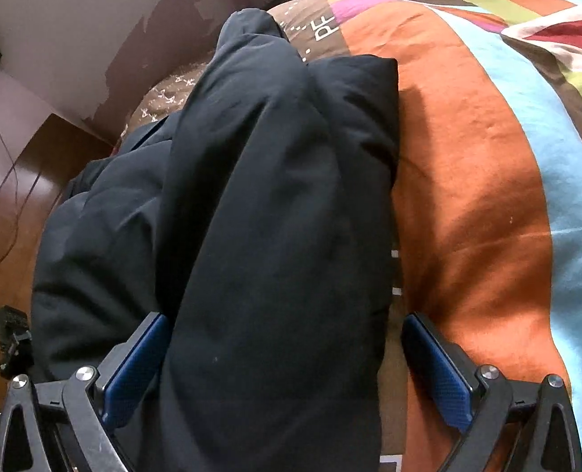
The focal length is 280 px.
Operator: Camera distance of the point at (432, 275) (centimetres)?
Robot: Approximately 8.9 cm.
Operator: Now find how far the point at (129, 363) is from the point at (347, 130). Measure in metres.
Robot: 0.113 m or so.
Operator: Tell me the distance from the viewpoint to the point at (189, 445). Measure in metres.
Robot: The depth is 0.064 m.
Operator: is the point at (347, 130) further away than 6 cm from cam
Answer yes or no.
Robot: yes
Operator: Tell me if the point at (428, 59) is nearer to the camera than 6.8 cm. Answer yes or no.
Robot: no
